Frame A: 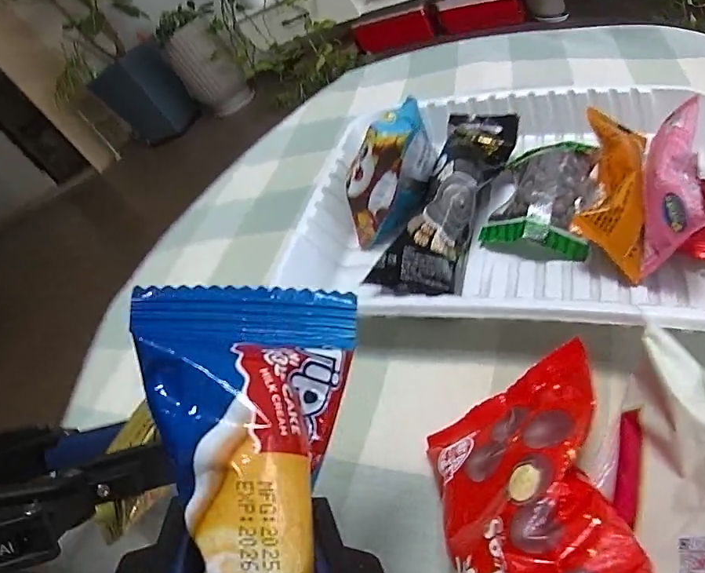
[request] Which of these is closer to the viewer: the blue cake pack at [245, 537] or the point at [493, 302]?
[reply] blue cake pack at [245, 537]
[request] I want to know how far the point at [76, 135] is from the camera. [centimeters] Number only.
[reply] 248.0
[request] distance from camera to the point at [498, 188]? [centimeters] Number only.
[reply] 27.1
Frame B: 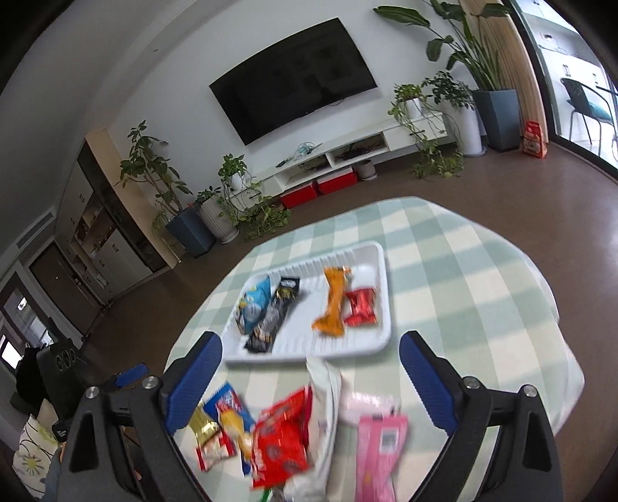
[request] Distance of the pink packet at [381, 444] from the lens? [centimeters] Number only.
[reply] 14.9
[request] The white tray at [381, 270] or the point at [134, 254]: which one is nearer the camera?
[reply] white tray at [381, 270]
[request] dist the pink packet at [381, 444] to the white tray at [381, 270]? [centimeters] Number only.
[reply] 21.8
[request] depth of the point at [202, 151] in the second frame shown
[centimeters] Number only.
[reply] 203.7
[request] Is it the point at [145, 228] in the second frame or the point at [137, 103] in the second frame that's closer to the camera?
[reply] point at [137, 103] in the second frame
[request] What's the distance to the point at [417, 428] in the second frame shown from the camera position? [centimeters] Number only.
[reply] 16.5
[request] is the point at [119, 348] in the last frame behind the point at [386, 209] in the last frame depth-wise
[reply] yes
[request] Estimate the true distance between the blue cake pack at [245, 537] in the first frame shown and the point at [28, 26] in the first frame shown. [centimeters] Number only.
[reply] 316.9
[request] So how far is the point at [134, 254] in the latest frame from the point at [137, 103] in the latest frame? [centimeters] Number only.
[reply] 205.9
